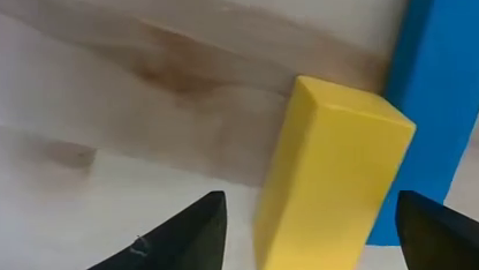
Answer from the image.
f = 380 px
Operator: For a person standing opposite the camera and facing it, which side of the blue block at (x=442, y=91) is the yellow block at (x=329, y=182) on from their point of view, right or left?
Options: right | left
Robot: right
Operator: If objects are stored in an array ordered by image column, with index 0 at the left, which gets index 0: the blue block at (x=442, y=91) or the yellow block at (x=329, y=182)?
Options: the yellow block | the blue block
Robot: the yellow block
